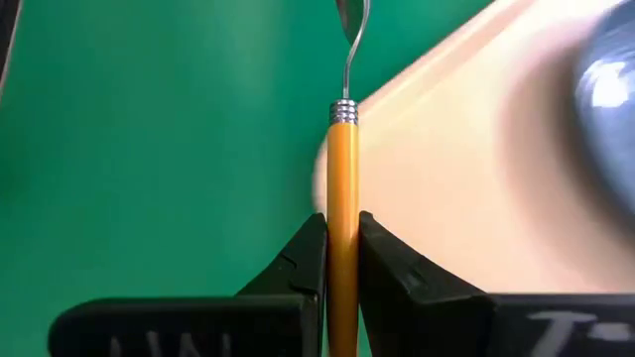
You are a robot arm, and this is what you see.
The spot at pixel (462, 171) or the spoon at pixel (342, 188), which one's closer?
the spoon at pixel (342, 188)
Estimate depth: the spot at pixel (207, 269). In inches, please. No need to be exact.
8 inches
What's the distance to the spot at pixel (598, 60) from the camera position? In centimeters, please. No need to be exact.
26 centimeters
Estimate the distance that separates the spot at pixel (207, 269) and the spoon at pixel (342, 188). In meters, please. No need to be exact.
0.14 meters
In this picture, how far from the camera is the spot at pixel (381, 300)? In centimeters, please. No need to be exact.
7 centimeters
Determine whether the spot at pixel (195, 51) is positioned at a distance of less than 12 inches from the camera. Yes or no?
yes
